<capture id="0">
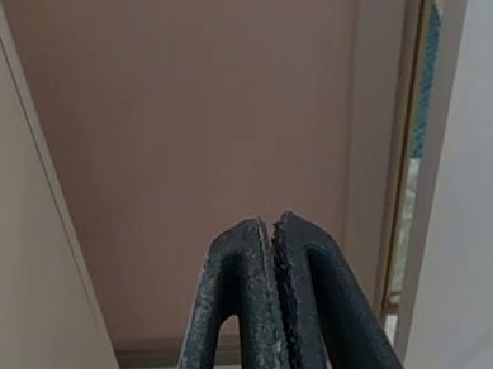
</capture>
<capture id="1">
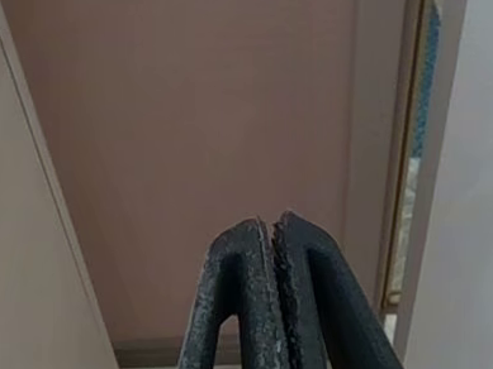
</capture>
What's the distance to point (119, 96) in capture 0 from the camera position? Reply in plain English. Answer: Point (119, 96) in capture 0 sits 683 millimeters from the camera.
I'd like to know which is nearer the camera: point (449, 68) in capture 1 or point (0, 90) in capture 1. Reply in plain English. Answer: In the depth comparison of point (449, 68) in capture 1 and point (0, 90) in capture 1, the closer one is point (0, 90) in capture 1.
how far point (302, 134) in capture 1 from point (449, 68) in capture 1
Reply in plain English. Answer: Going straight from point (302, 134) in capture 1 to point (449, 68) in capture 1 covers 175 millimeters.
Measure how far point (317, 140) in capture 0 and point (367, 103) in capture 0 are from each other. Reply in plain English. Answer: The real-world distance between point (317, 140) in capture 0 and point (367, 103) in capture 0 is approximately 59 millimeters.
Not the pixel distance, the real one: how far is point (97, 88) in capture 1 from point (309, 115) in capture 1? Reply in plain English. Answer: The Euclidean distance from point (97, 88) in capture 1 to point (309, 115) in capture 1 measures 179 millimeters.
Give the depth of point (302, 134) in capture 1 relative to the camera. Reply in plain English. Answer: Relative to the camera, point (302, 134) in capture 1 sits at a depth of 723 millimeters.
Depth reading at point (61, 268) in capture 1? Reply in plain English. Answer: Along the camera's viewing axis, point (61, 268) in capture 1 is 589 millimeters out.
